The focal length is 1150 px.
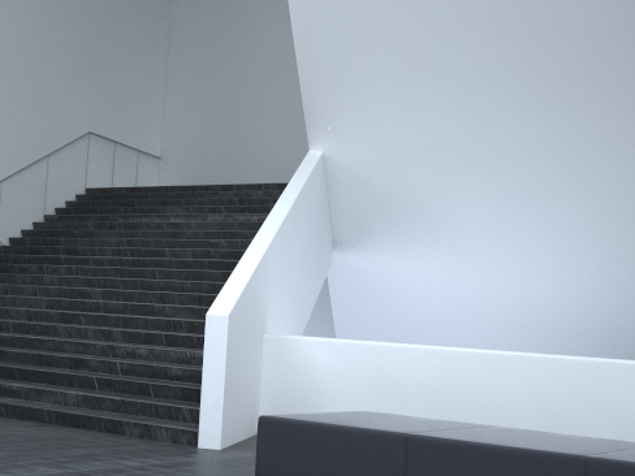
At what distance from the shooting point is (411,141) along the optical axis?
1542cm

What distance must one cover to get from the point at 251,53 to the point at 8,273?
889 cm

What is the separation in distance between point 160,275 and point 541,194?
207 inches

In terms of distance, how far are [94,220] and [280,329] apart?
7052mm

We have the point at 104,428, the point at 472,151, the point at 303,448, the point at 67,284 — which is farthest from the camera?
the point at 67,284

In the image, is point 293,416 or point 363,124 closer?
point 293,416

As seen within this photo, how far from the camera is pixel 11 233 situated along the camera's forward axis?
1946cm

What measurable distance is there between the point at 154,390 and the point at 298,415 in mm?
4228

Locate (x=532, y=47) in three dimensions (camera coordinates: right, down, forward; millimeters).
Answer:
(2367, -2114, 12993)

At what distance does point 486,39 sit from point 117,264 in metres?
6.72

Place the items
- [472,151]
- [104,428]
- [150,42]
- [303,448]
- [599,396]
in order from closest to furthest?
[303,448] → [599,396] → [104,428] → [472,151] → [150,42]

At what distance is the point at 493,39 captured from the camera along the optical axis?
43.4ft

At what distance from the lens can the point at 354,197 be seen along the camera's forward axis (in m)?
17.2

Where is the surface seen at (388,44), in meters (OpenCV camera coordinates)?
(0.87, -2.38, 14.27)

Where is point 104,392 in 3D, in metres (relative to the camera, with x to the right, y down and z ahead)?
(-2.35, 1.70, 12.67)

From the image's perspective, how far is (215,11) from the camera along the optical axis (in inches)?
978

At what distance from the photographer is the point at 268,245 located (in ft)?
42.4

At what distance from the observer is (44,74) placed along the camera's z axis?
2034 cm

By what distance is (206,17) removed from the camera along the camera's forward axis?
81.9 ft

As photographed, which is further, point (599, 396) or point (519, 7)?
point (519, 7)

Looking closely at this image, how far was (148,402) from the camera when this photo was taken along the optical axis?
1177 centimetres

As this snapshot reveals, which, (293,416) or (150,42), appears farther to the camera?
(150,42)

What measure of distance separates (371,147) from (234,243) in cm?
248
